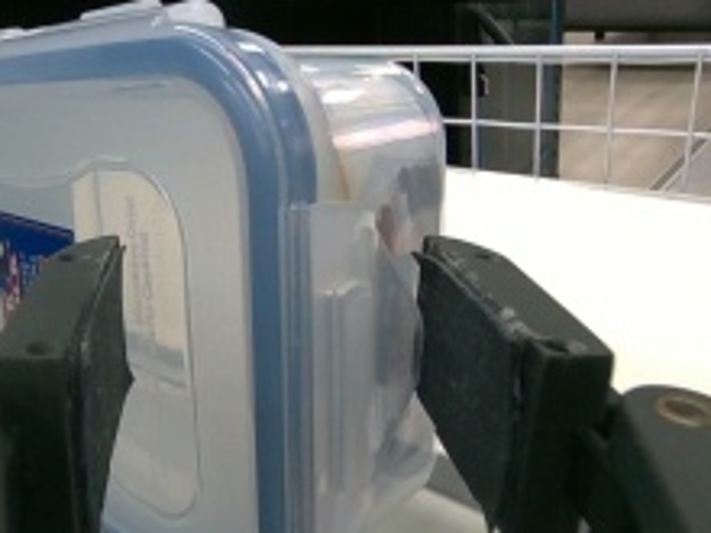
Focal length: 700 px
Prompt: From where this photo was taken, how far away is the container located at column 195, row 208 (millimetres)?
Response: About 91 millimetres from the camera.

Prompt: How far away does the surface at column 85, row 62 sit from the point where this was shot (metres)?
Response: Depth: 0.100 metres.

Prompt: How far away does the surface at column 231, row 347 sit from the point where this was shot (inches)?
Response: Somewhere near 3.6 inches.

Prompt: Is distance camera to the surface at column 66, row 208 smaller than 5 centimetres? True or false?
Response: False.

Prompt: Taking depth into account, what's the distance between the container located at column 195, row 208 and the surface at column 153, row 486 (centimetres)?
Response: Roughly 5.4 centimetres in a straight line.

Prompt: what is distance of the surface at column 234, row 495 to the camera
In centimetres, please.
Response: About 9.7 centimetres.

